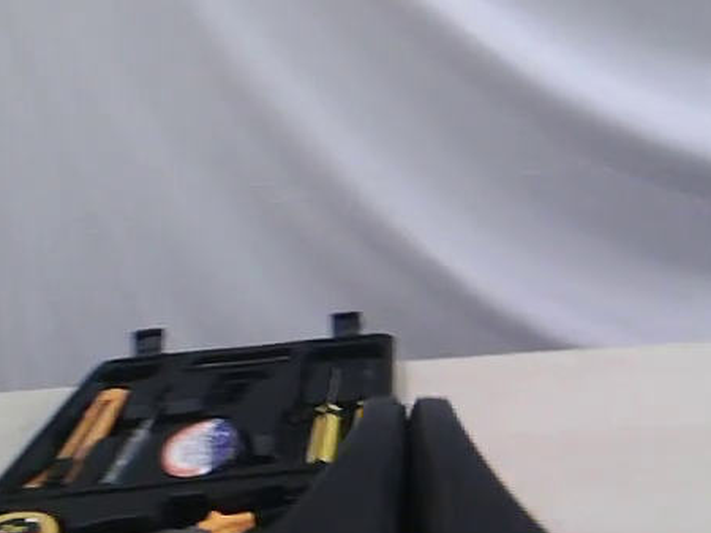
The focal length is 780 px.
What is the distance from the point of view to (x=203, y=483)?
50.3 centimetres

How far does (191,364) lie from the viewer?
2.260 feet

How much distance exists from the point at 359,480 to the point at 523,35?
67.0 cm

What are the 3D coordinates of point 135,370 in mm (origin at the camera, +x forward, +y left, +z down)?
(692, 192, 91)

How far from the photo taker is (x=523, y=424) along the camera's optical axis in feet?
1.83

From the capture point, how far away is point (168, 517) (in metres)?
0.49

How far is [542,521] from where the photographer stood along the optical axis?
45.5 centimetres

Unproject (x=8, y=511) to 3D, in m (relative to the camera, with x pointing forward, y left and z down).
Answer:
(0.499, 0.215, 0.152)

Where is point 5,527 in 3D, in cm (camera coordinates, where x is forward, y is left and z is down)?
(48.0, 20.8, 15.6)

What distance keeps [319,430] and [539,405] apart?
0.17 metres

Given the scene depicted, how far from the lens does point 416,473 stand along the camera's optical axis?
3.77 inches

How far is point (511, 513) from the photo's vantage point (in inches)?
3.27

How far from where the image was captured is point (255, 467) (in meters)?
0.52

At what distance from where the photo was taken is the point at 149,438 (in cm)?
57.2
